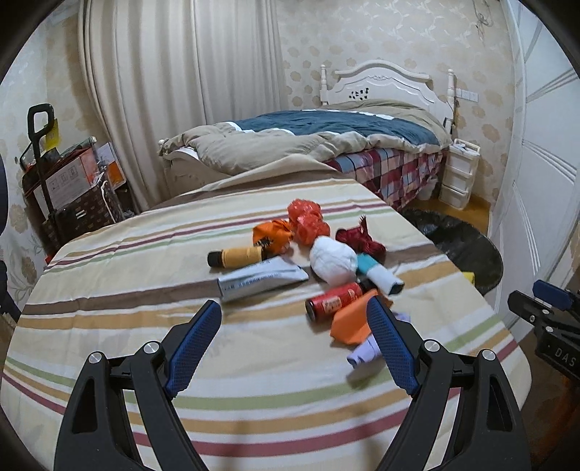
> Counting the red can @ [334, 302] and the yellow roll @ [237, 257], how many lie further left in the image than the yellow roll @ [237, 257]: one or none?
none
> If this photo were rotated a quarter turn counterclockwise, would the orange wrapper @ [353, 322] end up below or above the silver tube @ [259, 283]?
above
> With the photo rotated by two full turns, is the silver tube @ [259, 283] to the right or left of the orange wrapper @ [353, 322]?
left
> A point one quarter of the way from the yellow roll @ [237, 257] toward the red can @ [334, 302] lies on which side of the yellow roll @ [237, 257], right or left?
right
